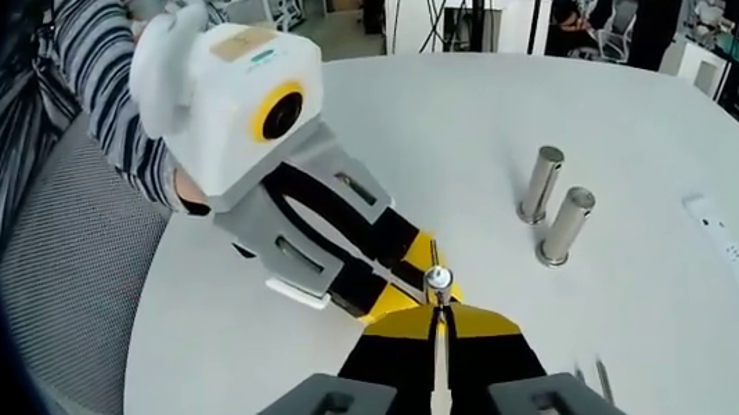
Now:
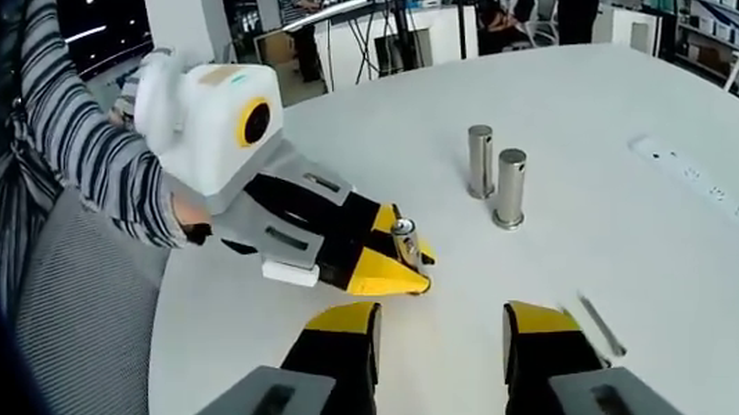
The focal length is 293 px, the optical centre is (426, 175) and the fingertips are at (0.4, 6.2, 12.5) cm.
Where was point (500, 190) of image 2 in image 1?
[555, 225]
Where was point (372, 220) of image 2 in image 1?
[405, 249]
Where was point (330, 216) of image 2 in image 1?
[357, 235]
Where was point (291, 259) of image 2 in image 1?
[299, 282]
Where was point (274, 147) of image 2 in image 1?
[307, 134]
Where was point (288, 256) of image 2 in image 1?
[297, 278]
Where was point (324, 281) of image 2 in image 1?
[338, 305]
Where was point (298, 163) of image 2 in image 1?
[332, 157]
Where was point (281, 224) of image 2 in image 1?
[296, 236]
